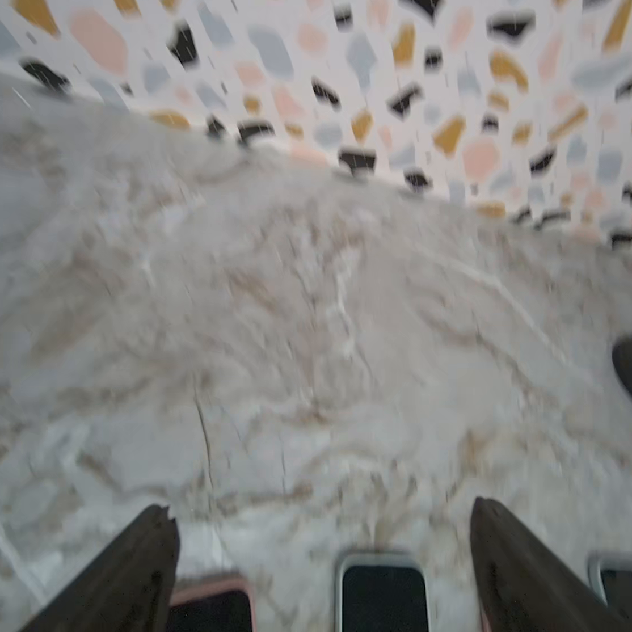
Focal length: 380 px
In the gripper's frame, the silver-cased phone at 383,593 sits relative to its pointing line, up or down, at 232 mm down.
The side offset from the fingertips to the silver-cased phone at 383,593 works out to 46 mm to the right.
The side-to-side move that centers the gripper on the pink-cased phone at 209,606 is 79 mm to the left.
The approach-axis offset between the TCP and the pink-cased phone at 209,606 is 84 mm.
Depth-wise, along the approach, the silver-cased phone at 383,593 lies in front of the fingers by 105 mm.
